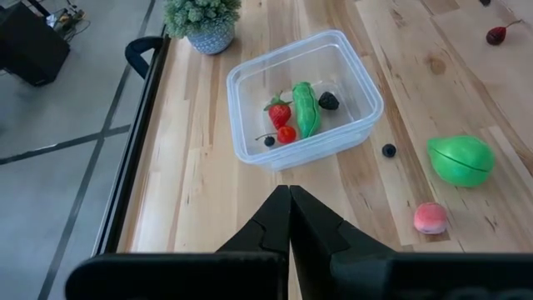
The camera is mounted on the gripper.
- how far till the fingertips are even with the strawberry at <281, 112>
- 266 mm
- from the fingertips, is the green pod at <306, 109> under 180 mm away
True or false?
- False
